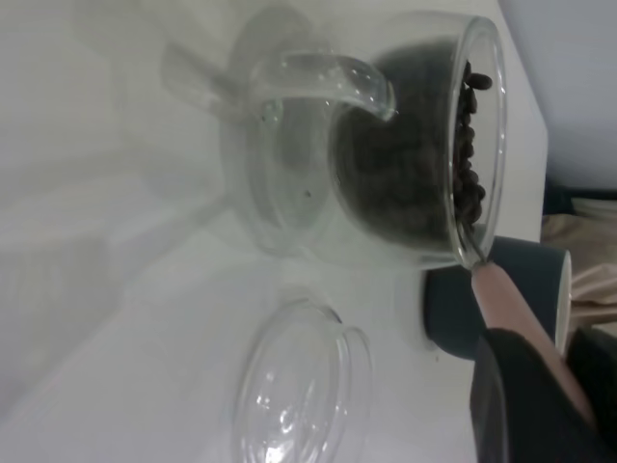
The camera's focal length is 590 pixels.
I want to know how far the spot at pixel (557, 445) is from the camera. 82 mm
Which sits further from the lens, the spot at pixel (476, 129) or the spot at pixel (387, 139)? The spot at pixel (476, 129)
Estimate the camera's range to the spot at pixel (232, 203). 219 mm
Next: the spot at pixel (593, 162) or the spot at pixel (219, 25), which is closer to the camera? The spot at pixel (219, 25)
